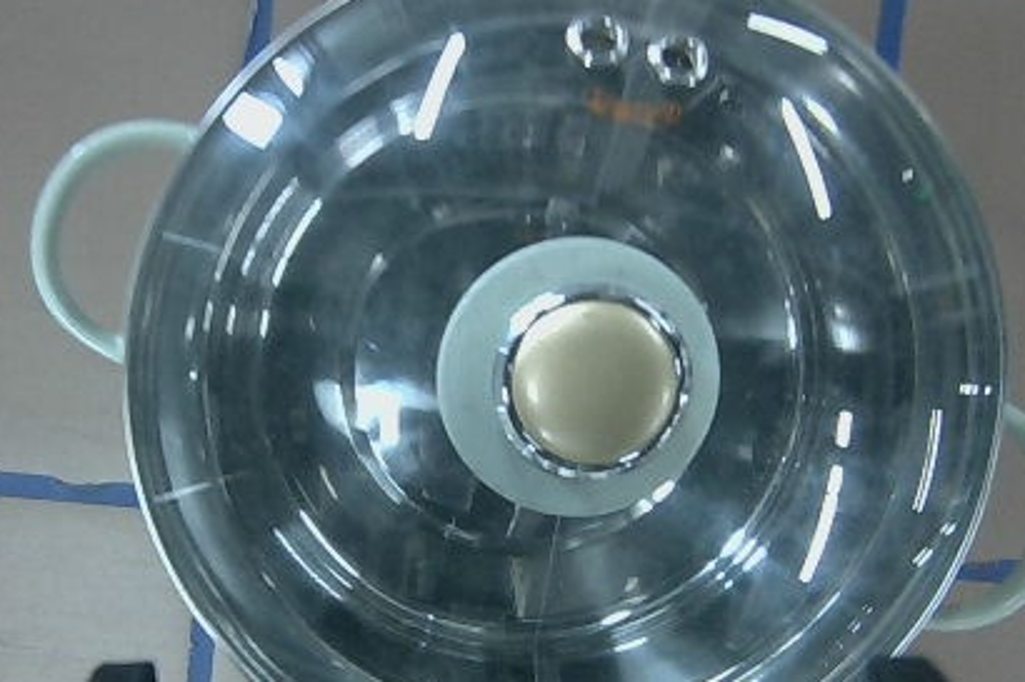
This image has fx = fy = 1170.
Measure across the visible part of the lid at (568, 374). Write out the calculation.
True size ~ 23.6 cm
Opposite edges: (131, 374), (1001, 374)
Size in pixels = 1001 - 131 = 870 px
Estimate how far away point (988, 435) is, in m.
0.318
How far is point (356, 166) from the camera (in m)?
0.331
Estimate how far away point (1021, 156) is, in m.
0.449
